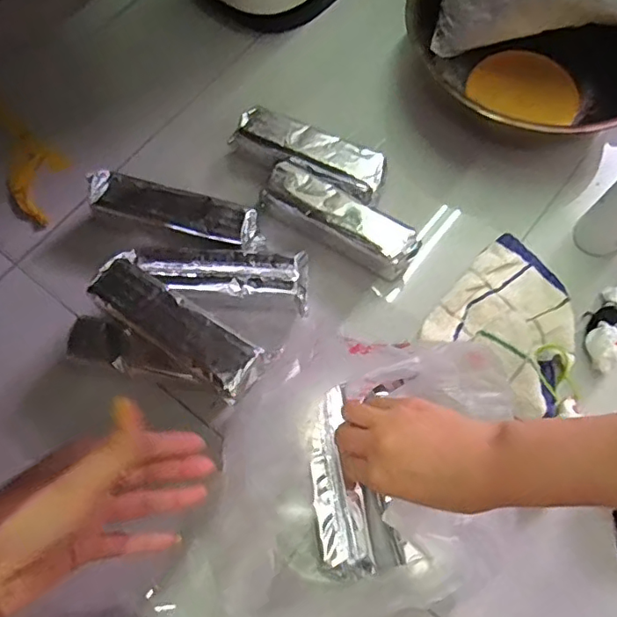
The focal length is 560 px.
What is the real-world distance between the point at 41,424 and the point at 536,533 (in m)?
0.468

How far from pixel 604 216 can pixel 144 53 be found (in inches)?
21.06

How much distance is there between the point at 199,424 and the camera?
0.531 meters

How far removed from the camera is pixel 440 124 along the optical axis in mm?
660

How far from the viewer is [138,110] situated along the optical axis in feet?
2.132

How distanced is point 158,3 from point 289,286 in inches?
15.48

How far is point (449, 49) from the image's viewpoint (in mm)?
659

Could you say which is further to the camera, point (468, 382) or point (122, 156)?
point (122, 156)

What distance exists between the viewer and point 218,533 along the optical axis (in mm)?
488

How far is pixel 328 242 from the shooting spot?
58.8cm

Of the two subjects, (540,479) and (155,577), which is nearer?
(540,479)

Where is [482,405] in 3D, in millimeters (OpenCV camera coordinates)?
(134, 75, 432)

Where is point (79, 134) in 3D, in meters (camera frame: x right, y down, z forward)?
(-0.255, -0.193, 0.623)

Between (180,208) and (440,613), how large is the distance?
43.8cm

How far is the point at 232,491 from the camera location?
49.5 centimetres

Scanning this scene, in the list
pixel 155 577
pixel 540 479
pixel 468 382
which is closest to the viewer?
pixel 540 479

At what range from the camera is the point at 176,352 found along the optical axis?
46.2cm

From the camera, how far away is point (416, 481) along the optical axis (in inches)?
14.31

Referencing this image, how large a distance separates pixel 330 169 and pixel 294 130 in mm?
58

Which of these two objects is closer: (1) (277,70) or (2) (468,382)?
(2) (468,382)

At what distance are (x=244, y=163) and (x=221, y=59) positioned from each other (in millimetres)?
154

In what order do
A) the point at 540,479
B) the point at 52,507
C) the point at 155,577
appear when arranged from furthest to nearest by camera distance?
the point at 155,577, the point at 540,479, the point at 52,507

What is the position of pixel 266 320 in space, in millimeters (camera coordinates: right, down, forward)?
(-42, 12, 568)
